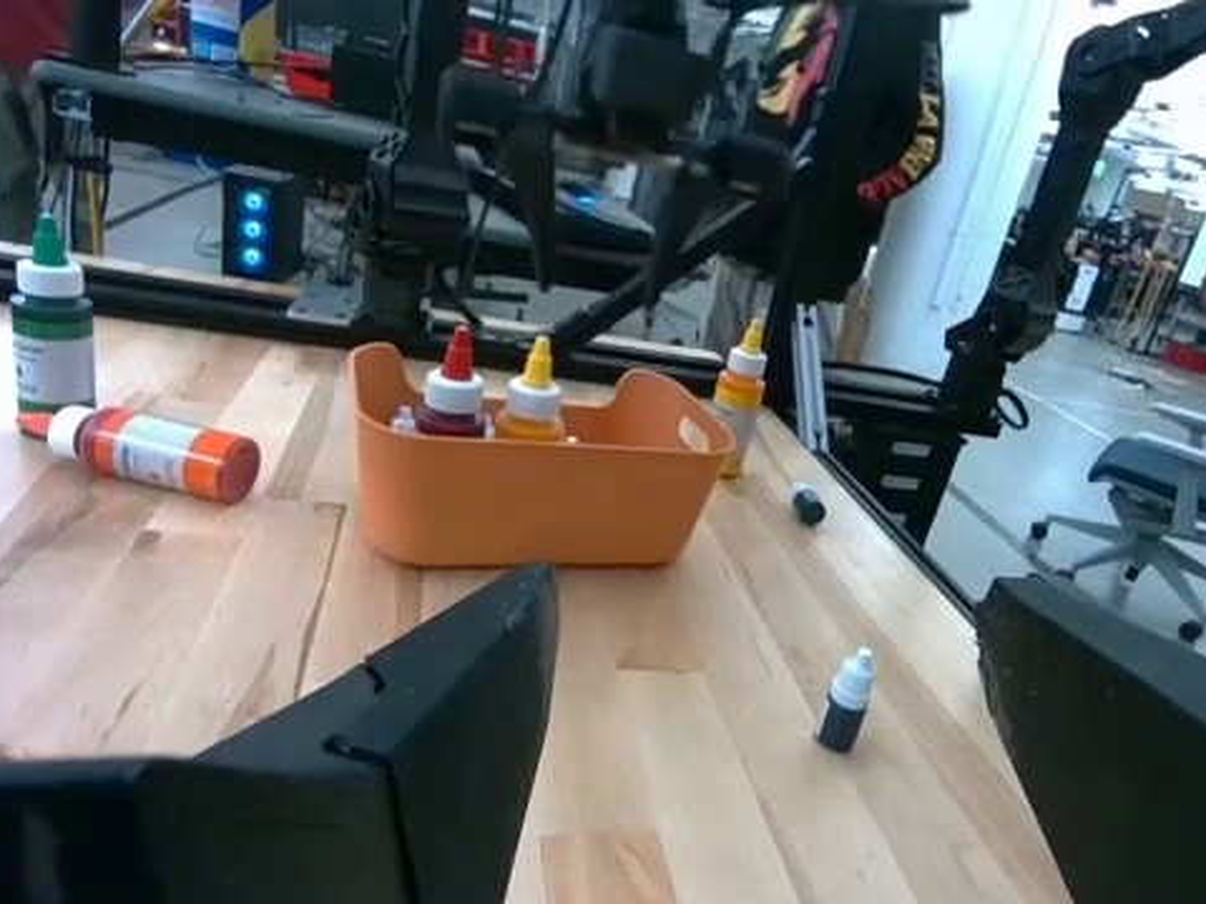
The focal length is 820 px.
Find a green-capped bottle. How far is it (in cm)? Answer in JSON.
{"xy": [51, 310], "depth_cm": 44.3}
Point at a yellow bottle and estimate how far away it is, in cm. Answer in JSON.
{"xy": [737, 400], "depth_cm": 64.1}
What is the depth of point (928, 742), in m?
0.399
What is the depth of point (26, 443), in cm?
45.8
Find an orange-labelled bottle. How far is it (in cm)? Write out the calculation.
Location: (139, 448)
Endpoints: (18, 418), (258, 475)
Span in pixels = √((258 - 18)² + (475 - 418)²) = 247 px
True span ≈ 14.0 cm
Depth = focal length · true span / span in pixels = 820 · 14.0 / 247 = 46.5 cm
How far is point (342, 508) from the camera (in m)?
0.472
